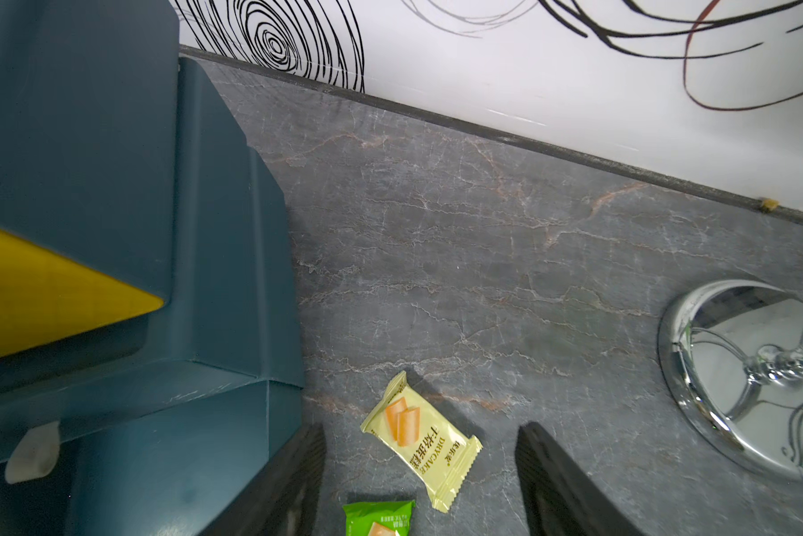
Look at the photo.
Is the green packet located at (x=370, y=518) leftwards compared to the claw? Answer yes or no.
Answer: yes
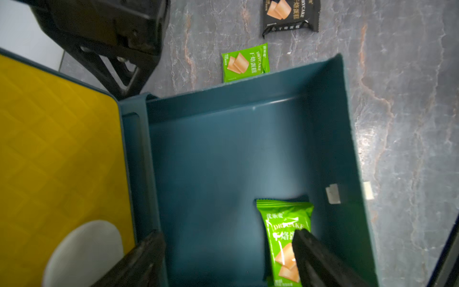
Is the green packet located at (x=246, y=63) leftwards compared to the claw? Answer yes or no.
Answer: no
